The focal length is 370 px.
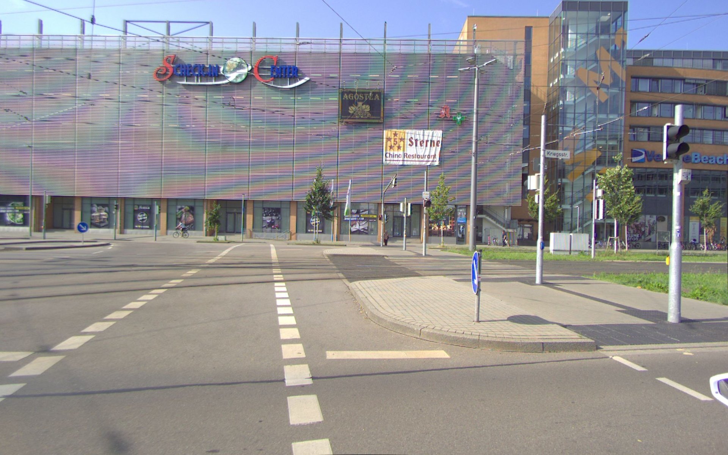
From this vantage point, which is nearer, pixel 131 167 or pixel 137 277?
pixel 137 277

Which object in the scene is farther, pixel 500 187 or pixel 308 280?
pixel 500 187

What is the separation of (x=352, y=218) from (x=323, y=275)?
35322 mm

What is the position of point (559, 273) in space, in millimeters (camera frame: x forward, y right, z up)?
(11616, 5990, -1289)

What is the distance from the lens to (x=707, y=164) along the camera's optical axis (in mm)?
50577

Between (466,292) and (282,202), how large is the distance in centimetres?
4075

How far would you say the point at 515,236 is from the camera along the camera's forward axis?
149 feet

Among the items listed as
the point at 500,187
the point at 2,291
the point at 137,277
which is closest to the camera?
the point at 2,291

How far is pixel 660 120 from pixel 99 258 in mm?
16181

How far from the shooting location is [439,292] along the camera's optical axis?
739 centimetres

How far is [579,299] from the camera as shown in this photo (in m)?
7.52

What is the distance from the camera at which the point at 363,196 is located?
147 ft

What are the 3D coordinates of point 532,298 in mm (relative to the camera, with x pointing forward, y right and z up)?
(7474, 3315, -1305)

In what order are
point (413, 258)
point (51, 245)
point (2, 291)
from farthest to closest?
point (51, 245)
point (413, 258)
point (2, 291)

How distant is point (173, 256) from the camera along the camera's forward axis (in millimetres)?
15101

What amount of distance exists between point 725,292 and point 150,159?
2030 inches

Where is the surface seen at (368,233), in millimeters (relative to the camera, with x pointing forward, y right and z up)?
(45324, 206, -345)

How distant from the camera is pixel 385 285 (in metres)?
8.04

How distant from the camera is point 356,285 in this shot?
8084 millimetres

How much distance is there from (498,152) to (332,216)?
69.4ft

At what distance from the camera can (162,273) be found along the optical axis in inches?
389

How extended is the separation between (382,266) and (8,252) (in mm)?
14896

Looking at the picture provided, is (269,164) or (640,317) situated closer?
(640,317)
